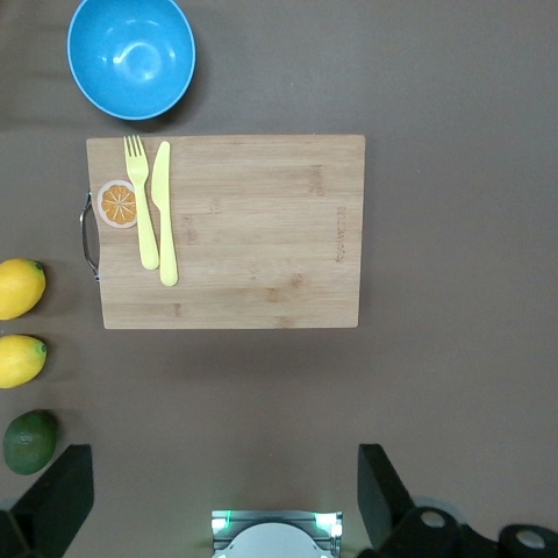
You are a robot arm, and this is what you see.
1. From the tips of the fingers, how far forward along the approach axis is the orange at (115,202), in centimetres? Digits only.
38.9
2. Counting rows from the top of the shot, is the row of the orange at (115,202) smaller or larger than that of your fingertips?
smaller
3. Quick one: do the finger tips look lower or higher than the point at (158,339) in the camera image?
lower
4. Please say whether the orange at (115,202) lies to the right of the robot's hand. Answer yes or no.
no
